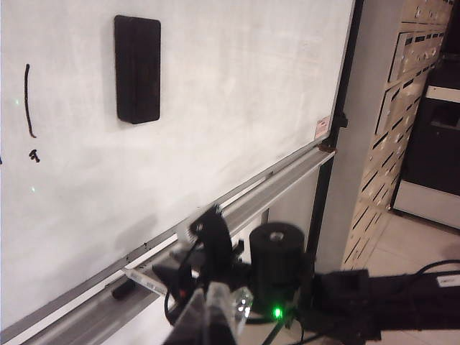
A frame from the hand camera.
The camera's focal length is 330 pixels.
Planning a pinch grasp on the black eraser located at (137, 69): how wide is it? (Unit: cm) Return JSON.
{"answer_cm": 5.3}
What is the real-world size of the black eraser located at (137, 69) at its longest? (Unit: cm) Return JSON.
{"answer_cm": 12.3}
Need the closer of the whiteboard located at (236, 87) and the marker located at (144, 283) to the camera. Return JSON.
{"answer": "marker"}
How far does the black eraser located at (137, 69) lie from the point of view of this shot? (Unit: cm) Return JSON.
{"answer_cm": 39.3}
